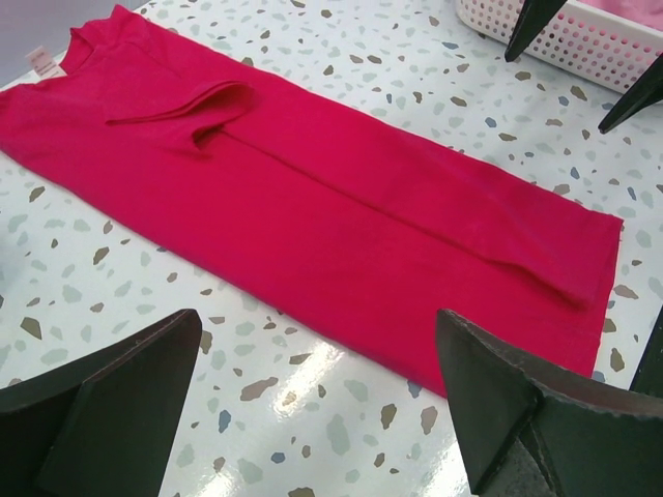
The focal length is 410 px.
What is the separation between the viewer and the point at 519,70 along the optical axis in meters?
0.494

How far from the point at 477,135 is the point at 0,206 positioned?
1.617ft

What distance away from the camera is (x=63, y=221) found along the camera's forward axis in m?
0.383

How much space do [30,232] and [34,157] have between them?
88mm

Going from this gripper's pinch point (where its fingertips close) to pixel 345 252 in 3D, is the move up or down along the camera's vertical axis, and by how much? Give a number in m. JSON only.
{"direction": "up", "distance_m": 0.024}

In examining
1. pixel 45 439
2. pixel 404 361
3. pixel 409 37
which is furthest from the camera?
pixel 409 37

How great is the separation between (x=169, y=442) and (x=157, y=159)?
351 mm

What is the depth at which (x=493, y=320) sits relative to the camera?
1.107 feet

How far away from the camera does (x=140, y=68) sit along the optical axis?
1.531ft

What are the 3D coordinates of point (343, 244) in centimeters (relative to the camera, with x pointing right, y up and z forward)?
(0.5, 0.6, 36.9)

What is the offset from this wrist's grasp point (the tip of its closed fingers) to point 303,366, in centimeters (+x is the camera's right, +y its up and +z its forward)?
(-2.0, -6.7, 17.4)

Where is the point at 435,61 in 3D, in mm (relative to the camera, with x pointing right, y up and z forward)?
(121, 237, 499)

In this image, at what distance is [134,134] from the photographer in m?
0.422

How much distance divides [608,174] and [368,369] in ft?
1.075

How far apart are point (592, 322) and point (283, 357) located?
0.261m

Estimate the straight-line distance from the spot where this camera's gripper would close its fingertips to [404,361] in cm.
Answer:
19.4

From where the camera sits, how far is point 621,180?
0.415 metres

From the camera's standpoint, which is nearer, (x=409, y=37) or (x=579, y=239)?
(x=579, y=239)

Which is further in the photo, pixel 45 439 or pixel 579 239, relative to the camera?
pixel 579 239

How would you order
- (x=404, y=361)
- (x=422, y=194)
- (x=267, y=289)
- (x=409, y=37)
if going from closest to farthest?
(x=404, y=361) < (x=267, y=289) < (x=422, y=194) < (x=409, y=37)

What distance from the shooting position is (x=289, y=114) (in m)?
0.443

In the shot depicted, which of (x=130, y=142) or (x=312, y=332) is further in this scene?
(x=130, y=142)

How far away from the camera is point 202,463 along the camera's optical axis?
28.9 cm

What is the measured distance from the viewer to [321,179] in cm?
40.3

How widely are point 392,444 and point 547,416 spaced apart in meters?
0.252

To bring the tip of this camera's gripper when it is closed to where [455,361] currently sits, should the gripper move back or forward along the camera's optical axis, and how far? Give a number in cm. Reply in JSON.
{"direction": "back", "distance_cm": 2.5}

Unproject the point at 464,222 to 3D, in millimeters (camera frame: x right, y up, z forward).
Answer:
(120, 28, 382)
